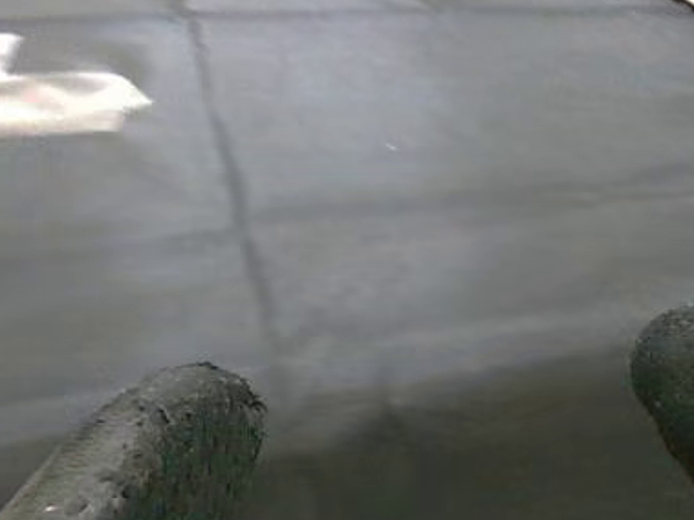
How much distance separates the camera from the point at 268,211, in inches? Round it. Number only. 9
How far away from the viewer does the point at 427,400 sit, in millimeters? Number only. 168
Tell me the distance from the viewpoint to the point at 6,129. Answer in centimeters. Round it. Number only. 28
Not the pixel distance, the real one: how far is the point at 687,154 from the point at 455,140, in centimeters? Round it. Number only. 9
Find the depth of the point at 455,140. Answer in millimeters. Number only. 276
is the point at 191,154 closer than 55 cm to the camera Yes
